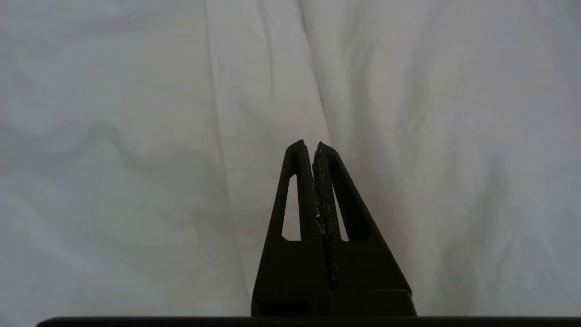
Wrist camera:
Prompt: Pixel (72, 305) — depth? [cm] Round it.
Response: 17

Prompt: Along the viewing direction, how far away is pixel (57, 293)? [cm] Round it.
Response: 18

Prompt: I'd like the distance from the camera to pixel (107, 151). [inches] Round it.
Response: 8

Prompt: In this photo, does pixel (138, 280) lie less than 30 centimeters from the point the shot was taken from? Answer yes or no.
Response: yes

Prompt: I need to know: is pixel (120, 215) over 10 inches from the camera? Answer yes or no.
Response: no

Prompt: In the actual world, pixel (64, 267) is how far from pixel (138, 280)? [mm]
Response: 47

